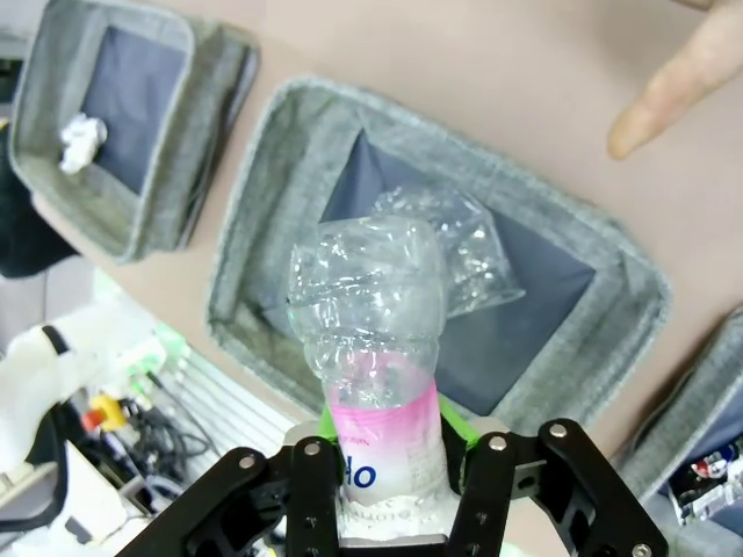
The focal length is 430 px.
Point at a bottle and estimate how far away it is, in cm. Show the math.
Pixel: (367, 289)
Edges: (367, 218), (369, 504)
Span in pixels = sqrt((369 - 367)^2 + (504 - 218)^2) = 286 px
True span: about 7.8 cm
Depth = focal length * true span / span in pixels = 430 * 7.8 / 286 = 11.7 cm
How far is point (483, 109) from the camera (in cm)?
28.7
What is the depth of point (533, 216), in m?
0.286
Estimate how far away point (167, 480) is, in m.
0.718
